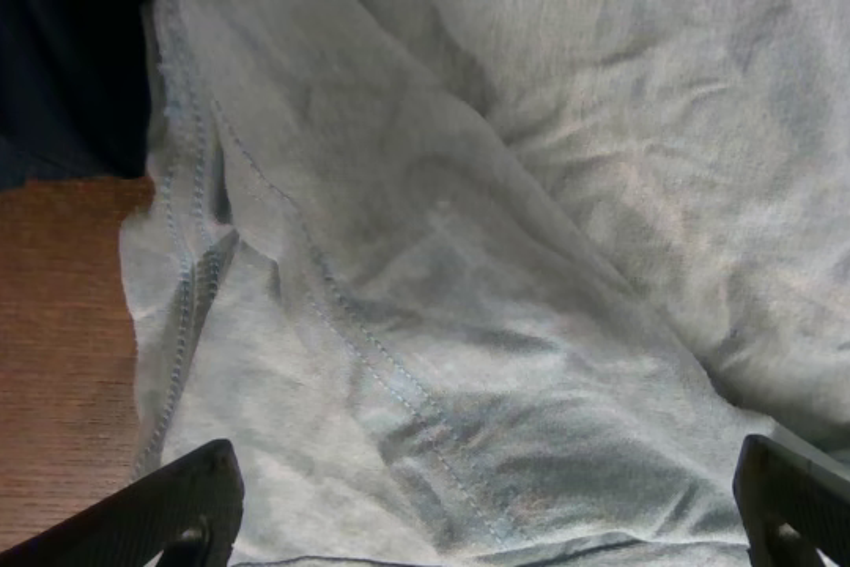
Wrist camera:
> Report the distance the dark garment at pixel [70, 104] lies ahead of the fingertips along the gripper's heading. Answer in millimetres. Number only.
36
> In the wrist camera image, does the gripper need to move up or down to point straight at the dark garment?
up
> Should the hand be moved left or right to match up with the dark garment?
left
